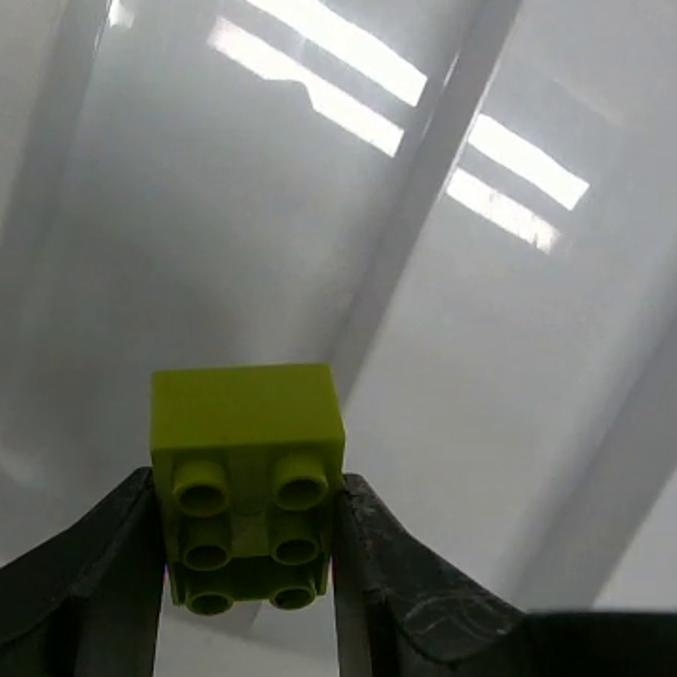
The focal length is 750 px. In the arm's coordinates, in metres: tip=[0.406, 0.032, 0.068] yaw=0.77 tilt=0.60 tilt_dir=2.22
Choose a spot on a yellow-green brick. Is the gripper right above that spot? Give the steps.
Yellow-green brick: at (243, 439)
Going straight down, the gripper lands at: (250, 491)
Error right in the image ≈ -0.002 m
Error up in the image ≈ 0.018 m
Image right, in the arm's axes = (cos(yaw), sin(yaw)) = (cos(0.77), sin(0.77)) = (0.718, 0.696)
Image up, in the arm's axes = (-sin(yaw), cos(yaw)) = (-0.696, 0.718)
Move = error right · image right + error up · image up = -0.002 · (0.718, 0.696) + 0.018 · (-0.696, 0.718) = (-0.014, 0.012) m
Target = tip + move = (0.406, 0.032) + (-0.014, 0.012) = (0.392, 0.044) m
Length of the move = √((-0.014)² + 0.012²) = 0.018 m
Lined up (within 0.02 m)? 0.018 < 0.02, so yes
